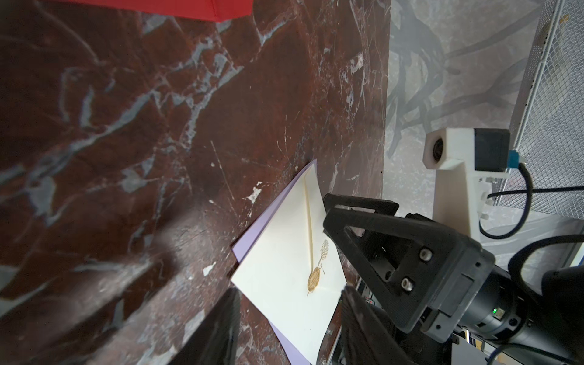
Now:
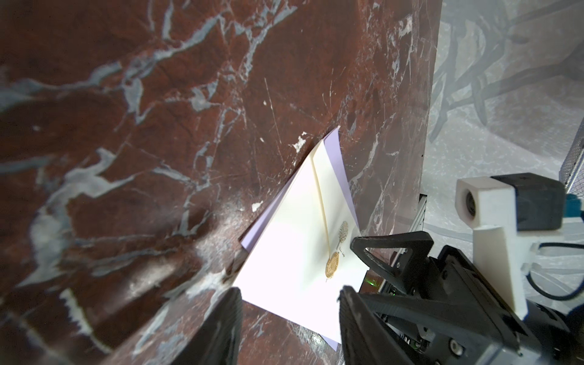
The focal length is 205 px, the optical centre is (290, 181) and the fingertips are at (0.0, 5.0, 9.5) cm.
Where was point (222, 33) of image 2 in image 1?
[157, 107]
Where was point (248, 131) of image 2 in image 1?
[195, 196]
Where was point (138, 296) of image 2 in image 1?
out of view
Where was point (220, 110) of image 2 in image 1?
[159, 184]
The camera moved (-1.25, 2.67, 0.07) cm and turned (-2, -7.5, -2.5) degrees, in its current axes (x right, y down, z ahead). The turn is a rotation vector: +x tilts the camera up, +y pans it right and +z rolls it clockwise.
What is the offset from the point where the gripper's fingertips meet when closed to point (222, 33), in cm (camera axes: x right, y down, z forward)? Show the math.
Same point in image 1: (157, 107)
Lens distortion: small
Without the rotation = (157, 107) rotated by (2, 7.5, 2.5) degrees = (194, 99)
Parallax in y = 99 − 33 = 66 px
Pixels from centre = 99 − 181 = -82 px
Depth = (focal length × move down − pixels from centre × move ahead) ÷ parallax = (205 × 2.67 − (-82) × 0.07) ÷ 66 = (547.35 − (-5.74)) ÷ 66 = 553.09 ÷ 66 = 8.4 cm
Right of the camera ≈ -2.8 cm
Down from the camera ≈ -5.7 cm
From the fingertips = (right, down, depth) − fingertips = (-2.8, -5.7, 8.4) − (0.0, 5.0, 9.5) = (-2.8, -10.7, -1.1) cm
Would closing now pinch that exact spot? no
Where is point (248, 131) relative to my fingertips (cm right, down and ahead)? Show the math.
Same point in image 1: (195, 196)
Lens distortion: small
Without the rotation = (195, 196) rotated by (2, 7.5, 2.5) degrees = (226, 185)
Parallax in y = 185 − 131 = 54 px
Pixels from centre = 185 − 181 = 4 px
Depth = (focal length × move down − pixels from centre × move ahead) ÷ parallax = (205 × 2.67 − 4 × 0.07) ÷ 54 = (547.35 − 0.28) ÷ 54 = 547.07 ÷ 54 = 10.1 cm
Right of the camera ≈ -2.1 cm
Down from the camera ≈ -2.3 cm
From the fingertips = (right, down, depth) − fingertips = (-2.1, -2.3, 10.1) − (0.0, 5.0, 9.5) = (-2.1, -7.3, 0.6) cm
Would closing now pinch that exact spot? no
